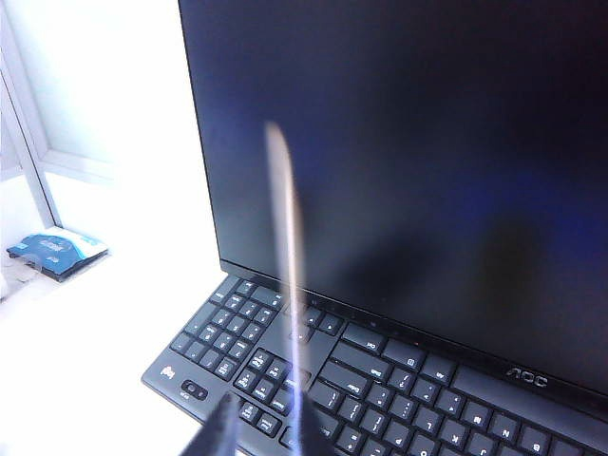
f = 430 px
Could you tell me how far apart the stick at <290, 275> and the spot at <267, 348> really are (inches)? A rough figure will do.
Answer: 3 inches
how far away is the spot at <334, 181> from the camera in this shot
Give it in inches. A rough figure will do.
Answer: 12 inches
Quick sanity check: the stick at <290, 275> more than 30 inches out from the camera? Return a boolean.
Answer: false
